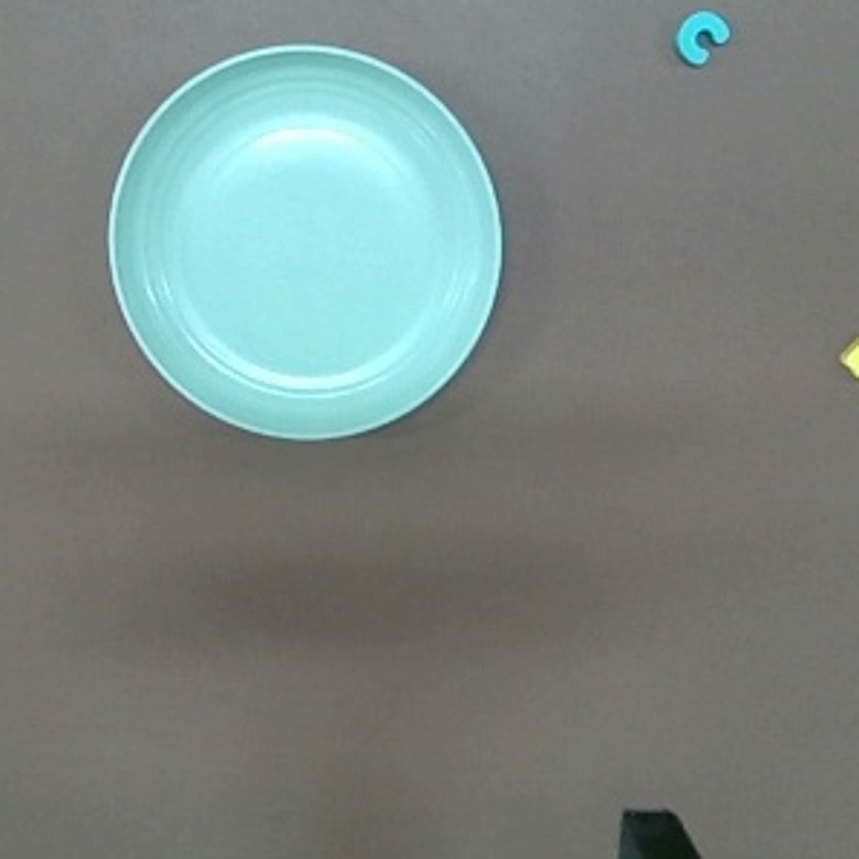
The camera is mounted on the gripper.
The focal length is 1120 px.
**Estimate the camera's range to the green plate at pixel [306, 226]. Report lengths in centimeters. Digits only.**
57.8

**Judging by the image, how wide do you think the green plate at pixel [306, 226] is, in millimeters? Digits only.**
196

